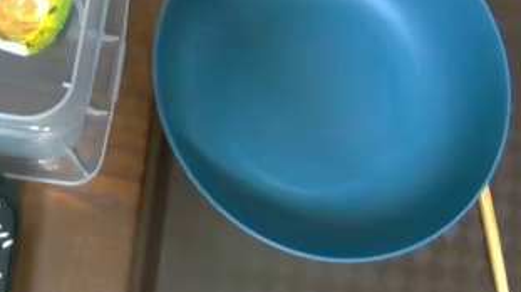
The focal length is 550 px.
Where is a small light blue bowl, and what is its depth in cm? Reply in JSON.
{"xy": [335, 88], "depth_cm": 34.1}
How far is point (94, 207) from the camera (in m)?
0.313
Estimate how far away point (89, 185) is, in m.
0.314
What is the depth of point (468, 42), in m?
0.316
